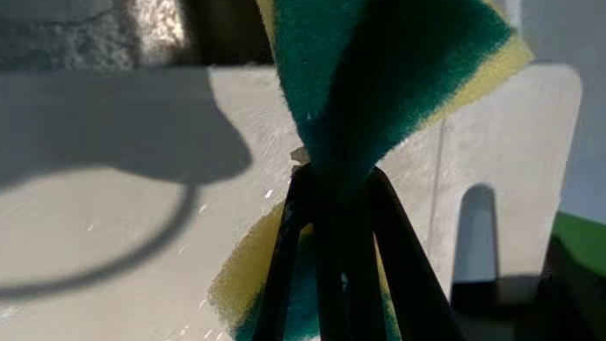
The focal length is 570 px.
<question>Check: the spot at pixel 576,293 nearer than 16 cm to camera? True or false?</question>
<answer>False.</answer>
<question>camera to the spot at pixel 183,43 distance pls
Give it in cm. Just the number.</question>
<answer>59.7</answer>
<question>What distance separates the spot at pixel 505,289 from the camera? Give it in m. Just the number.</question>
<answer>0.270</answer>
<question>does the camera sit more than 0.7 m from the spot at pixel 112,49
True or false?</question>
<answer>False.</answer>
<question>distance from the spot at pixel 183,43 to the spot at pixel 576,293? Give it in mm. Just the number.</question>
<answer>468</answer>
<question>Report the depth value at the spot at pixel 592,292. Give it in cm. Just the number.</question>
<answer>24.5</answer>
